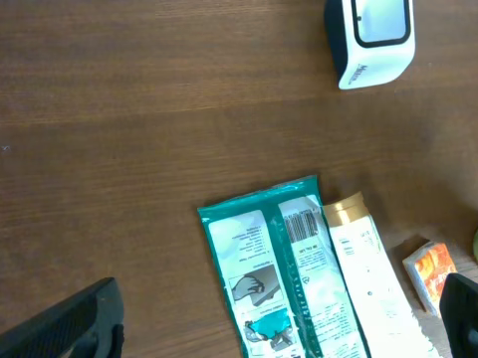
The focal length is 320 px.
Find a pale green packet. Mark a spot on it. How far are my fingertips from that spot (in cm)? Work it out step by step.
Where the fingertips would meet: pixel (281, 293), depth ≈ 9.5 cm
Pale green packet: pixel (288, 302), depth ≈ 35.0 cm
Forward = object depth − fingertip depth = 35.0 − 9.5 = 25.5 cm
Right of the fingertips ≈ 0.5 cm
Down from the fingertips ≈ 10.0 cm
Total distance = √(forward² + right² + down²) = √(25.5² + 0.5² + 10.0²) = 27.4 cm
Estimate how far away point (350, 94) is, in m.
0.427
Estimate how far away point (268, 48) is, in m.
0.412
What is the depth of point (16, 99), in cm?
34.1
